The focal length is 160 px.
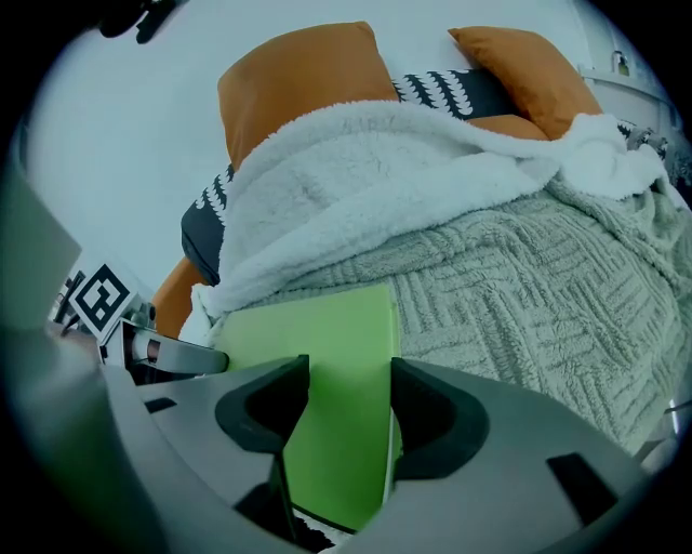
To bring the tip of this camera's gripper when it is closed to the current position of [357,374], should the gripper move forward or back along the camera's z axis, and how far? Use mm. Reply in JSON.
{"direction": "back", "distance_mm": 19}

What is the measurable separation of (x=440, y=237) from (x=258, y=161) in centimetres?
24.1

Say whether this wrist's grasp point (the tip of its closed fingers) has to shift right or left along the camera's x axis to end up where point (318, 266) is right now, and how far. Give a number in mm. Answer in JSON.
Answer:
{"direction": "left", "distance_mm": 29}

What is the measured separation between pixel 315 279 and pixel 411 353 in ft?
0.444

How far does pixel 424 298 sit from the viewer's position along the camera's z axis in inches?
5.55

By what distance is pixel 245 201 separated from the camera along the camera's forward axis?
7.81 inches

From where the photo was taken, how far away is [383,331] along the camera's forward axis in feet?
0.313

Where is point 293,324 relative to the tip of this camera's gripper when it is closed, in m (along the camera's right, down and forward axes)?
(-0.036, -0.017, 0.015)

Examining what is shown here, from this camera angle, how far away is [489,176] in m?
0.150

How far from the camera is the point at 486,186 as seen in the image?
0.152 metres

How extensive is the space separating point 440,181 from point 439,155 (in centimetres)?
4.3

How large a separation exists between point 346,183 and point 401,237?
8.7 centimetres

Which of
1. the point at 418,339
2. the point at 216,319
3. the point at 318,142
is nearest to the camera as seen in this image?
the point at 418,339

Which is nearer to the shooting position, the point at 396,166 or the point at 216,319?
the point at 396,166

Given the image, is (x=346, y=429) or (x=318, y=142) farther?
(x=318, y=142)

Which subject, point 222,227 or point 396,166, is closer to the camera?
point 396,166

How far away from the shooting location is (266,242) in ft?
0.672

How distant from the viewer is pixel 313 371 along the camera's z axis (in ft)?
0.321

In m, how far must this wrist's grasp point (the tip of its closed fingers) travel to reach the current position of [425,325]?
0.074

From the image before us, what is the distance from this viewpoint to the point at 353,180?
6.56 inches

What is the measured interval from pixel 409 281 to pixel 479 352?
0.089 m

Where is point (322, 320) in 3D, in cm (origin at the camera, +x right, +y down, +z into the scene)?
(-1.8, 3.0, 11.2)

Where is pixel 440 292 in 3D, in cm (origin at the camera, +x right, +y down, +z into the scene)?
(8.3, 1.3, 13.7)

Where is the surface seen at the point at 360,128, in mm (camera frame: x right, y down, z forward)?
(13, -173, 149)

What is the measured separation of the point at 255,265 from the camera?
200 mm

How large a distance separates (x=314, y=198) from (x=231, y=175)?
382mm

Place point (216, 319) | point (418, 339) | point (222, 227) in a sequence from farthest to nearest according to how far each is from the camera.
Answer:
point (222, 227) > point (216, 319) > point (418, 339)
